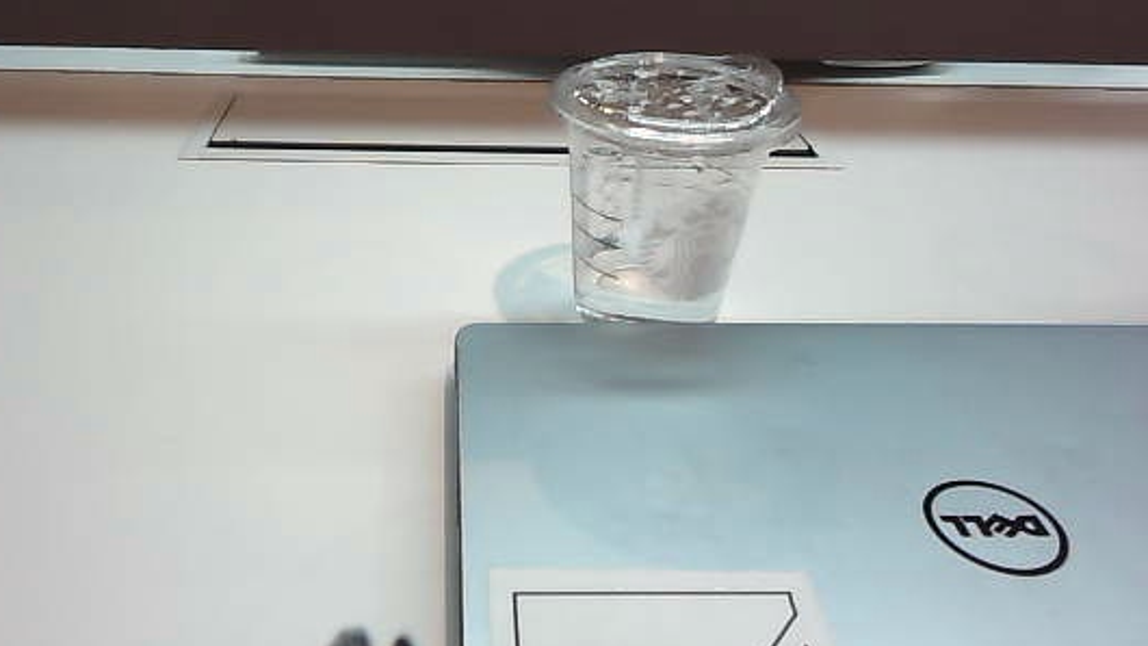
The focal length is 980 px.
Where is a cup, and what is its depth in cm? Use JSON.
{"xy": [674, 133], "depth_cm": 35.2}
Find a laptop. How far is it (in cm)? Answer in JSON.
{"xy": [943, 475], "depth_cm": 32.4}
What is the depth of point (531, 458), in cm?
33.1
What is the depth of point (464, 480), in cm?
32.2
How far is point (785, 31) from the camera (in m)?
0.699
